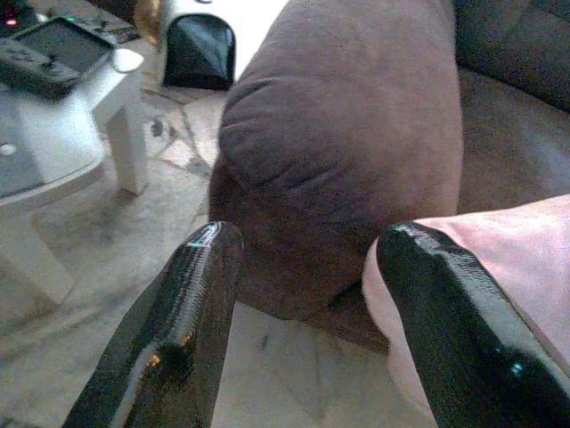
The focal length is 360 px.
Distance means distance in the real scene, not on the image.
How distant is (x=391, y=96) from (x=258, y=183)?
0.145 m

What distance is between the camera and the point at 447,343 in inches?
2.70

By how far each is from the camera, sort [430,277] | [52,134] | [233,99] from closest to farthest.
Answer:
[430,277]
[233,99]
[52,134]

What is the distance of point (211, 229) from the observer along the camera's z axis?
0.088 meters

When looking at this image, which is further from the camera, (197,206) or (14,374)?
(197,206)

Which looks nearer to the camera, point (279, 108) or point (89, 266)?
point (279, 108)

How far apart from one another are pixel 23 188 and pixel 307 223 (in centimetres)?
29.4

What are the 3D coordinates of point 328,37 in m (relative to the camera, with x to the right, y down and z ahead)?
(0.034, -0.165, 0.338)

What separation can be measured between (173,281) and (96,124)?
490 mm

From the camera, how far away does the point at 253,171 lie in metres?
0.273

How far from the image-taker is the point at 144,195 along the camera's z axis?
84.1 cm

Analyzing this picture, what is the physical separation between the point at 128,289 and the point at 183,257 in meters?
0.746

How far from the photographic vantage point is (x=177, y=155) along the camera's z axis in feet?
2.999

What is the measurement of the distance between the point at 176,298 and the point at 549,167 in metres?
0.677

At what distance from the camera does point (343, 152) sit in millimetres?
272

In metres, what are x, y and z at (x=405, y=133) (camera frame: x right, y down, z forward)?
(0.098, -0.068, 0.309)

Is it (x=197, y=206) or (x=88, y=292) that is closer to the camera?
(x=88, y=292)

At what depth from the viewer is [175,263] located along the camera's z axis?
0.236 ft

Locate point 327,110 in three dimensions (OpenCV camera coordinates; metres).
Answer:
(0.028, -0.080, 0.282)

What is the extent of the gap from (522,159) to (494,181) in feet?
0.312

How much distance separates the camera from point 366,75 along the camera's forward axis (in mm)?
319

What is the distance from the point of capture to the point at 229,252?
3.46 inches

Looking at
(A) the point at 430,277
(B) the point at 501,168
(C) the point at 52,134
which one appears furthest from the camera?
(B) the point at 501,168
